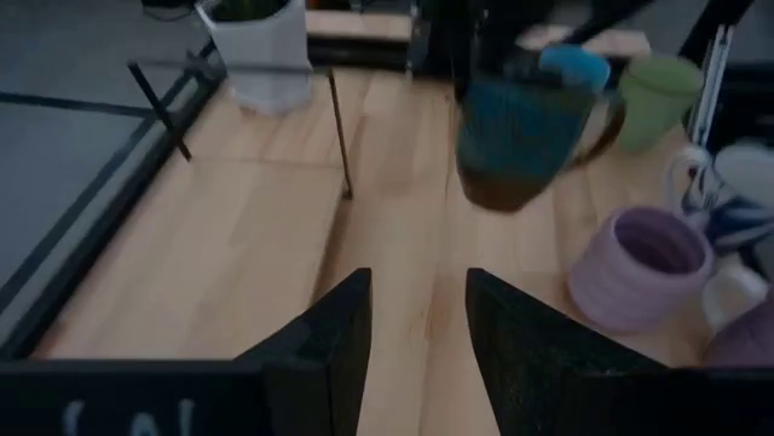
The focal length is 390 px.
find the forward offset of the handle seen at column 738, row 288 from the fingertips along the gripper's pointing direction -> Looks like 7.9 in.
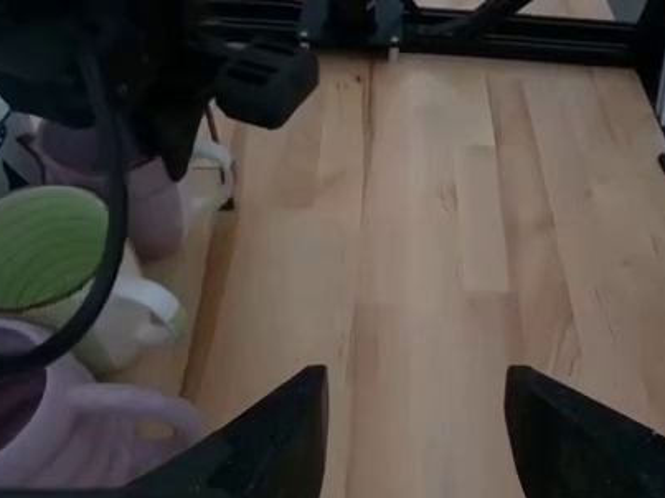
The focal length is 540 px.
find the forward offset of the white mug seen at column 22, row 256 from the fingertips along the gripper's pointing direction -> Looks like 7.7 in.
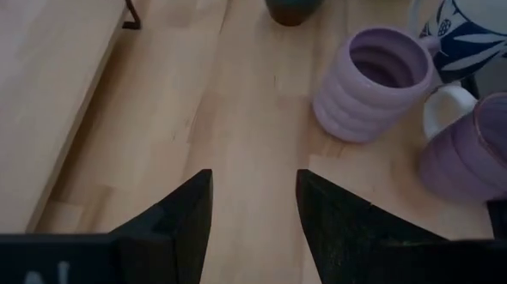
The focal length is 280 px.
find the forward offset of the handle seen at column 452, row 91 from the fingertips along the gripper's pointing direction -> Looks like 6.8 in.
